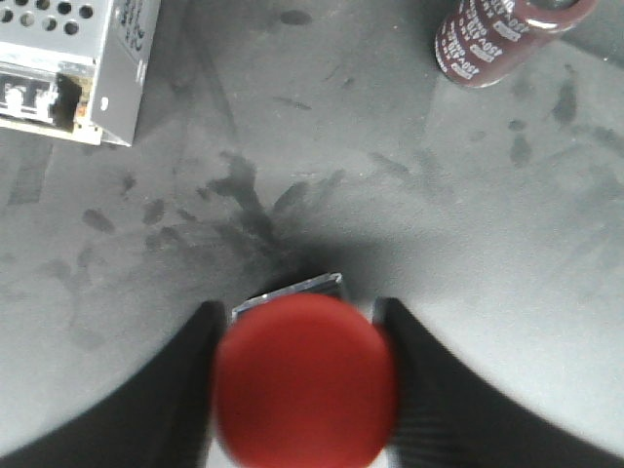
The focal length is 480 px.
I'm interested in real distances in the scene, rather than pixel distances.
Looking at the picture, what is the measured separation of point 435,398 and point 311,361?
29mm

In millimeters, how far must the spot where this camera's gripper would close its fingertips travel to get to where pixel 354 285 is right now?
64

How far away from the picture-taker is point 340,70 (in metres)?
0.186

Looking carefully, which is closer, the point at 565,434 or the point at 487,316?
the point at 565,434

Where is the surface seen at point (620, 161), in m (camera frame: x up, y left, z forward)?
(0.020, -0.124, 0.189)

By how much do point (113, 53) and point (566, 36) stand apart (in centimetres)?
16.9

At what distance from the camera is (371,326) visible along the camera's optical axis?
0.104 metres

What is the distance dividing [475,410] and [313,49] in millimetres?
148

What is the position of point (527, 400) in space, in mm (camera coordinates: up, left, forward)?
(-70, -85, 181)

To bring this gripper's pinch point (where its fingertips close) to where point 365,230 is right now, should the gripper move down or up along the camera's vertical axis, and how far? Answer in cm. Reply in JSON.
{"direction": "up", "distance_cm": 2.3}

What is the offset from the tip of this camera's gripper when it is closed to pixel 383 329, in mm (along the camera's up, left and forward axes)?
(5, -17, -16)

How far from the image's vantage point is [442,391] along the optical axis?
3.08 inches

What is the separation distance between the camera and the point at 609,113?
19.0 centimetres

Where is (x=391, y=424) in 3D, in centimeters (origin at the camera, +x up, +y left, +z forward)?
(-4.3, -1.8, 9.8)

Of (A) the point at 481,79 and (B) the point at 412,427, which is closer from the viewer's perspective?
(B) the point at 412,427

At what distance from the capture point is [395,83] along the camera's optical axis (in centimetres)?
18.6

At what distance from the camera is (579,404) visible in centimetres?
18.2

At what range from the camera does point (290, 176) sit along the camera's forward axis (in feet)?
0.600

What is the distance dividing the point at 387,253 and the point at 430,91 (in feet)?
0.212

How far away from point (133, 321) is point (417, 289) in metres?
0.106

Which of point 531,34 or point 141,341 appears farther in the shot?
point 141,341

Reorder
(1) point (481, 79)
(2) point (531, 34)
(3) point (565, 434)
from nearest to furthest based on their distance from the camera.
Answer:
(3) point (565, 434), (2) point (531, 34), (1) point (481, 79)

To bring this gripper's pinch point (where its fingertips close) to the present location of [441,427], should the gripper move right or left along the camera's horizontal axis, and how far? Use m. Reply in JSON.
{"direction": "right", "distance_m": 0.020}

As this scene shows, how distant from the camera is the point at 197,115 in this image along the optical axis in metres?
0.183

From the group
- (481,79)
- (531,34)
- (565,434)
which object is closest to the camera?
(565,434)

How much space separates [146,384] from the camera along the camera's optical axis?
8.0cm

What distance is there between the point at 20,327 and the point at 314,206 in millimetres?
116
